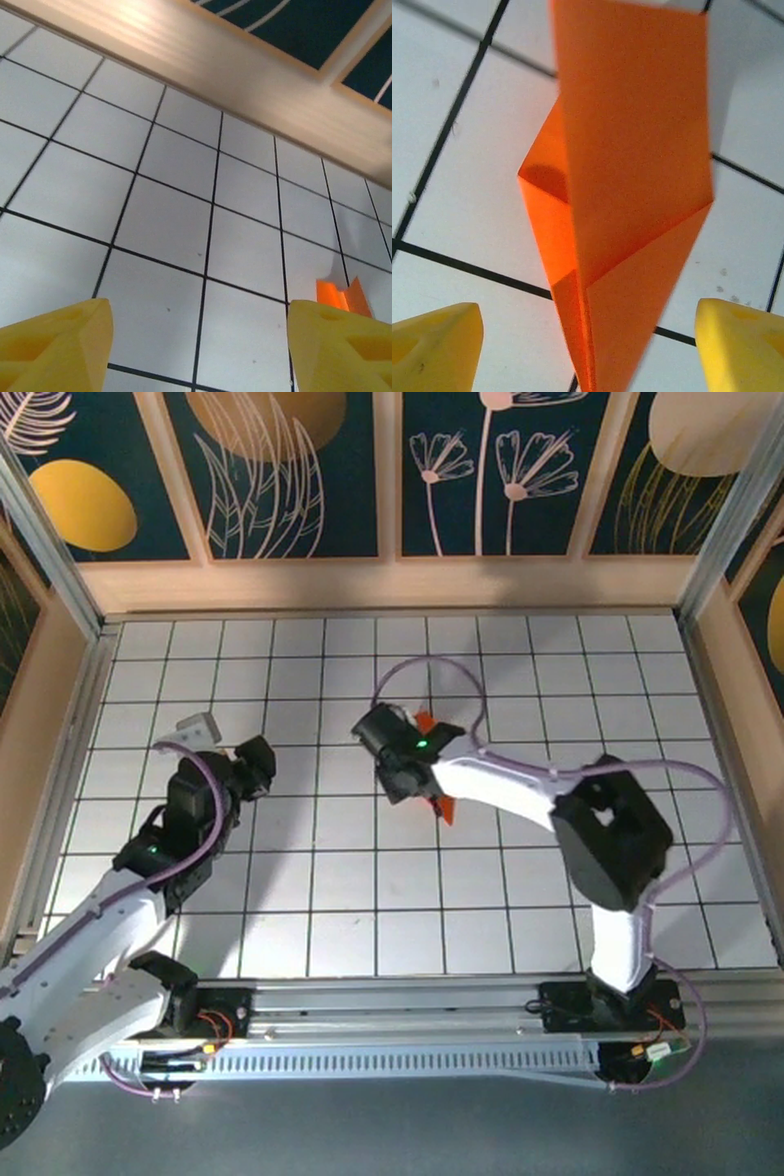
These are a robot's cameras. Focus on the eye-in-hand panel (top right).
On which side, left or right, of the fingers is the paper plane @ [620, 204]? Right.
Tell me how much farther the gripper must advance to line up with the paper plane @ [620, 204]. About 67 mm.
